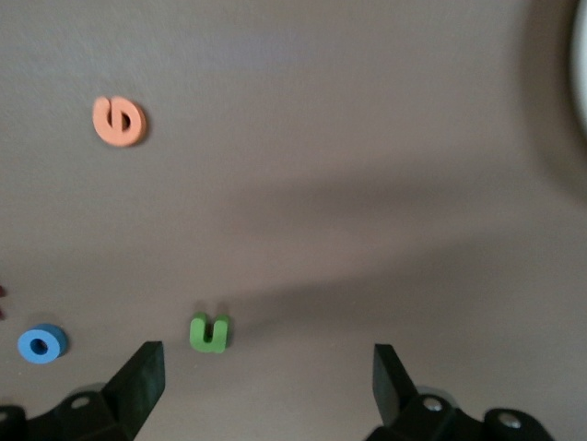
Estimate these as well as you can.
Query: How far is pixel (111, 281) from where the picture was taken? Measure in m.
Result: 0.222 meters.
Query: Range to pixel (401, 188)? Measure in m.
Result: 0.215 meters.
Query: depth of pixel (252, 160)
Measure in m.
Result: 0.207 meters.
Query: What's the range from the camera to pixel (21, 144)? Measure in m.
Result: 0.200 meters.
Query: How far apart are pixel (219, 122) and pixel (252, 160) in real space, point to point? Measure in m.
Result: 0.028 meters.
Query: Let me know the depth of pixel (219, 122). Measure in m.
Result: 0.201 meters.
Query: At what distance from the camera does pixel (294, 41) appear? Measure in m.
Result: 0.193 meters.
